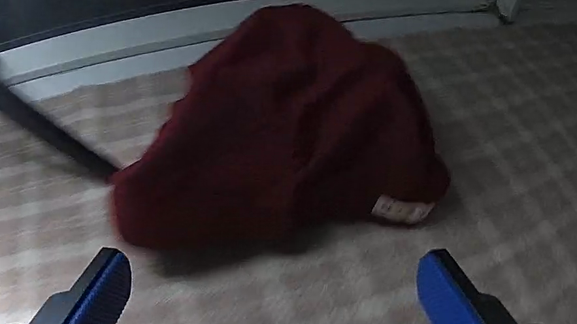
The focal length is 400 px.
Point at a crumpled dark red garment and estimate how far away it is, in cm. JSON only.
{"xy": [291, 137], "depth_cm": 20.3}
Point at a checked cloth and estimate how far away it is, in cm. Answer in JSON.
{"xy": [566, 176], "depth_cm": 25.6}
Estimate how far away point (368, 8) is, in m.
0.409
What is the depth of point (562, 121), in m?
0.299
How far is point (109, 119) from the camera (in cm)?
29.3
